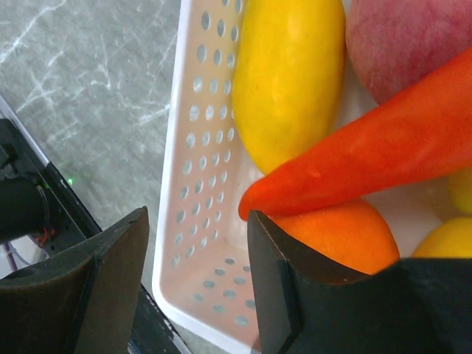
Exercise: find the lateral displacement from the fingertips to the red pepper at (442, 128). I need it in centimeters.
8.2 cm to the right

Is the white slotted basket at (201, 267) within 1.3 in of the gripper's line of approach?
no

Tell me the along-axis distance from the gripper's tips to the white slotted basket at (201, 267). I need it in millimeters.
about 11 mm

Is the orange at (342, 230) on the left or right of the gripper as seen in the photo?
right

